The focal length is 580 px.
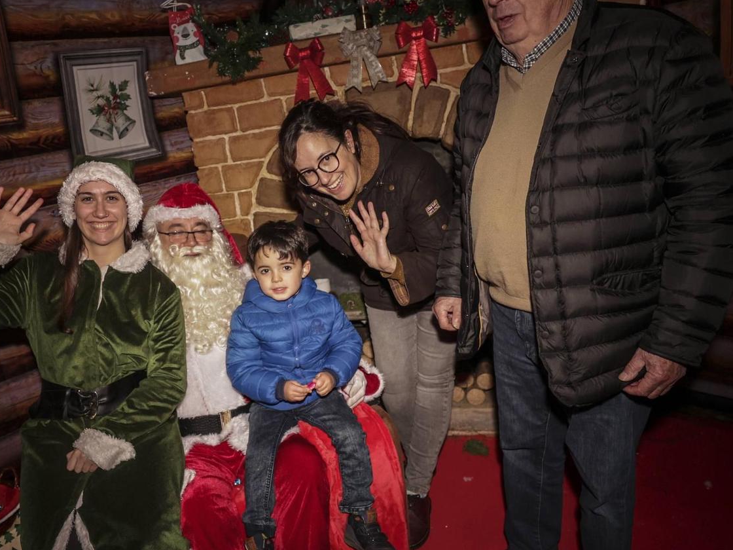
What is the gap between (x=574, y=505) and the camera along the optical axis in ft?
11.0

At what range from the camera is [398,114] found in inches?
146

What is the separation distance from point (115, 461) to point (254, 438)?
0.57 metres

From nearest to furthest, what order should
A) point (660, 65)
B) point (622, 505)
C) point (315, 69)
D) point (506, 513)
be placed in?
point (660, 65) → point (622, 505) → point (506, 513) → point (315, 69)

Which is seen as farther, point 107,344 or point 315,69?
point 315,69

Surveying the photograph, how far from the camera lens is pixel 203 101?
12.7ft

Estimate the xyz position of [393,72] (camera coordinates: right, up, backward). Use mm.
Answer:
(143, 1265, -3689)

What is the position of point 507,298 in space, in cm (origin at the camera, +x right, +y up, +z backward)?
(51, -9, -228)

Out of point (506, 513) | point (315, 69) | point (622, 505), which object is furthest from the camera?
point (315, 69)

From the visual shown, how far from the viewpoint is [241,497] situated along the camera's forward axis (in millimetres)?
2395

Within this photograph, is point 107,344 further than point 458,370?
No

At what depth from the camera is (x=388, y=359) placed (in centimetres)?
308

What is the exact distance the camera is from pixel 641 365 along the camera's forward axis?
203 centimetres

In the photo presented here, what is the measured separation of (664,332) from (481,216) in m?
0.68

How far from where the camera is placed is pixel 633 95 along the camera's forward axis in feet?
6.17

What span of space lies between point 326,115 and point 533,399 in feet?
4.77

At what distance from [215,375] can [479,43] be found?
2446 mm

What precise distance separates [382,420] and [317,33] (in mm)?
2399

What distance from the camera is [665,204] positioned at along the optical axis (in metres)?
2.01

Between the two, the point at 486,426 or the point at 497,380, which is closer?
the point at 497,380

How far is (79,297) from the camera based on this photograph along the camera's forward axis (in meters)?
2.40

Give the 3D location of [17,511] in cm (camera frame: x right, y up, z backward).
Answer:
(-169, -115, -259)

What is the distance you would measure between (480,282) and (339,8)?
2150 mm
